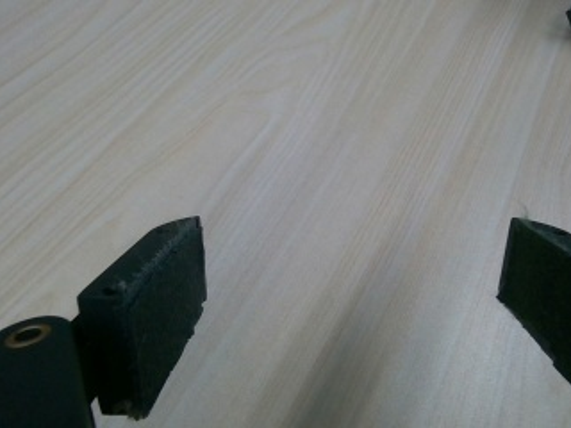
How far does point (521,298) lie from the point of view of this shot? I'd estimate 0.084 m.
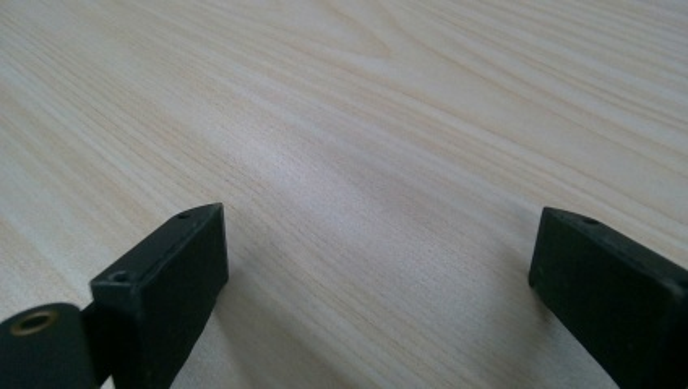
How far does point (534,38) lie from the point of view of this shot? I'd estimate 0.149 m.
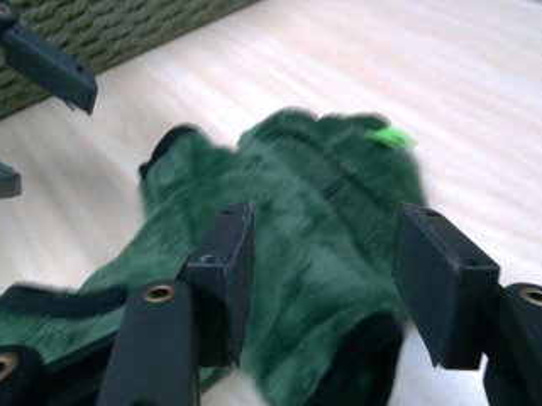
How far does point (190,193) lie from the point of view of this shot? I'd estimate 0.190 m.
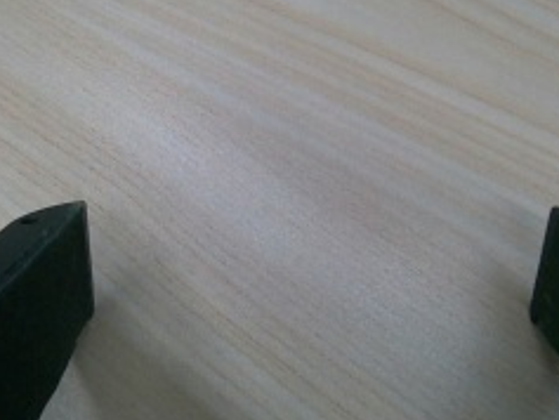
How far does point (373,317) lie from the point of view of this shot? I'd estimate 0.103 m.
